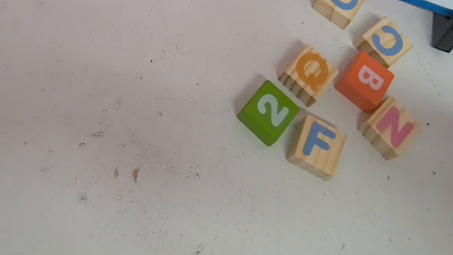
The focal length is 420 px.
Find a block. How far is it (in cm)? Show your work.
Pixel: (270, 111)
Opposite edges: (252, 132), (285, 93)
Size in pixels = √((285 − 252)² + (132 − 93)²) = 51 px
Actual size ≈ 3.4 cm
Distance from the camera = focal length × actual size / size in pixels = 420 × 3.4 / 51 = 28.0 cm
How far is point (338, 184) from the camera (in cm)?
28.6
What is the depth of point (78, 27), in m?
0.30
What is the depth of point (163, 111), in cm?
28.7
